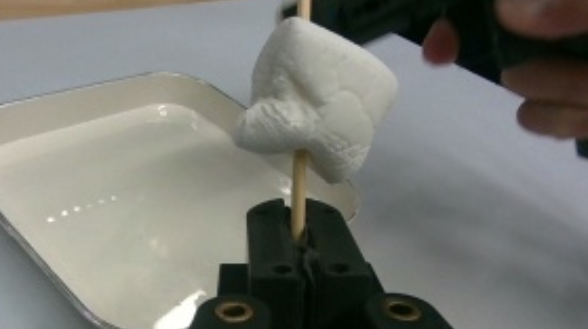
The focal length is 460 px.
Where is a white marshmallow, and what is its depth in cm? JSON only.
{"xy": [317, 102], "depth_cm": 9.6}
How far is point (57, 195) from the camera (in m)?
0.208
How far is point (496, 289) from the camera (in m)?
0.232
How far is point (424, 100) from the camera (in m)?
0.390
